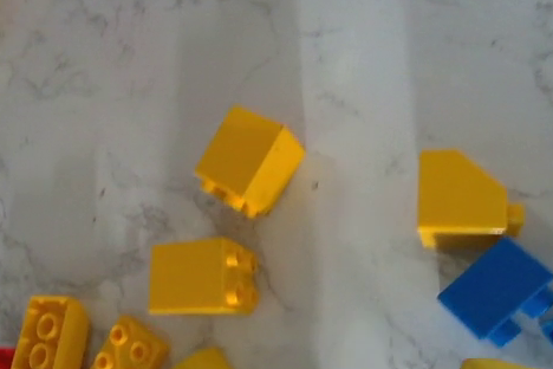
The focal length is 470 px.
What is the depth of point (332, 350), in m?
0.201
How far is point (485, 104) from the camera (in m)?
0.202
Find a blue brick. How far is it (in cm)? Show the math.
Position in the image: (498, 285)
Opposite edges: (468, 326), (537, 261)
Size in the image = √((537 - 468)² + (326 - 261)²) = 95 px
Real size ≈ 3.1 cm
Distance from the camera = focal length × real size / size in the image = 470 × 3.1 / 95 = 15.3 cm
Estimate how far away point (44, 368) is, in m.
0.241
